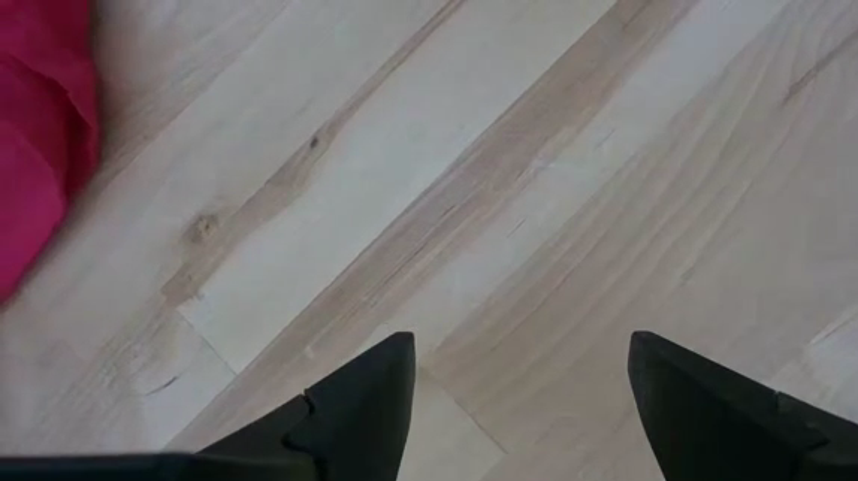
Q: What would it take, sideways and vertically, for the arm to point at the red cloth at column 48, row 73, in inches? Round it. Use a full sentence.
A: For the TCP to aim directly at the red cloth, the required in-plane correction is 6 inches to the left and 3 inches up.
Q: Along the gripper's pointing direction, how far is the fingertip plane from the red cloth, in inches? Round it. Use a full sentence.
A: Depth-wise, along the approach, the red cloth lies in front of the fingers by 3 inches.
